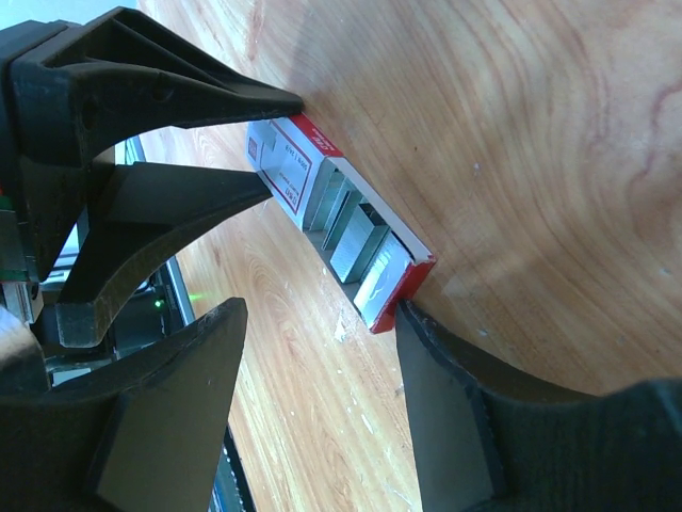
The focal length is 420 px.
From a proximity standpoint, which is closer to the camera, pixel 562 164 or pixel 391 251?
pixel 562 164

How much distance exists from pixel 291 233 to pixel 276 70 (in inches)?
3.30

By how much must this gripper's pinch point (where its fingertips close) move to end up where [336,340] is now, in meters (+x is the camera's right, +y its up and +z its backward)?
(0.006, -0.022, -0.047)

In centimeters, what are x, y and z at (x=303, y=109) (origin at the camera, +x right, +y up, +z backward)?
(-1.6, 6.8, -19.5)

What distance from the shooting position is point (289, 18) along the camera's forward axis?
0.642ft

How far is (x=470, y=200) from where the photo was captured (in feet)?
0.403

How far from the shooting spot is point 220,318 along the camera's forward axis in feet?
0.395

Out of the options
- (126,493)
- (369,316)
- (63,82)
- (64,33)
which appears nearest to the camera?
(126,493)

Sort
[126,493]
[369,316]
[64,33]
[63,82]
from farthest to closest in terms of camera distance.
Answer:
[369,316], [64,33], [63,82], [126,493]

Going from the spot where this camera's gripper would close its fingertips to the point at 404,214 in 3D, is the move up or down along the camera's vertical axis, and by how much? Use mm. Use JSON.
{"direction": "up", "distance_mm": 33}

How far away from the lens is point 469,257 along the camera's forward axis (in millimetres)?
126

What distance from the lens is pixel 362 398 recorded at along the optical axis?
18.3 cm

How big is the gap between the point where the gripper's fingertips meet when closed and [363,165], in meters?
0.058

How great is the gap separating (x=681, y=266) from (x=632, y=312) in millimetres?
14

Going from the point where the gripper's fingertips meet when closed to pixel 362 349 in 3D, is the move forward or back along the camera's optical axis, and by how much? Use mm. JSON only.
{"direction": "forward", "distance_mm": 30}

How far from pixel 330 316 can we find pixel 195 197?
82 mm

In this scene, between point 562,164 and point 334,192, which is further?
point 334,192

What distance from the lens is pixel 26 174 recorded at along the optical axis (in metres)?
0.100

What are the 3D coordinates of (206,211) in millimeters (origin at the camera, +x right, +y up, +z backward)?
(-56, 18, -177)

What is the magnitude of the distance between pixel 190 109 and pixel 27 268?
0.070 meters

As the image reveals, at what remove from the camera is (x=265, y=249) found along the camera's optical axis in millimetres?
250

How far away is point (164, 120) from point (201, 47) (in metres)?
0.207

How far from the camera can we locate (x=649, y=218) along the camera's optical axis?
0.085 metres

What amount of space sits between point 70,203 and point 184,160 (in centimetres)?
25.9

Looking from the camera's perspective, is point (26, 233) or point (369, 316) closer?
point (26, 233)

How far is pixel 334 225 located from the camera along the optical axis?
0.567 ft

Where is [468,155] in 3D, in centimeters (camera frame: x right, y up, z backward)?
(3.8, 2.9, -12.1)
